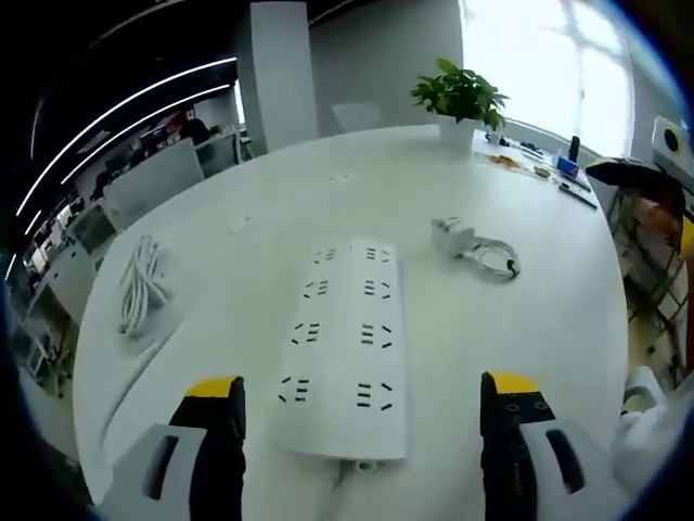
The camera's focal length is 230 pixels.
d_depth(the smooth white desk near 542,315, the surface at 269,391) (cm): 2.4
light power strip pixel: 346,346
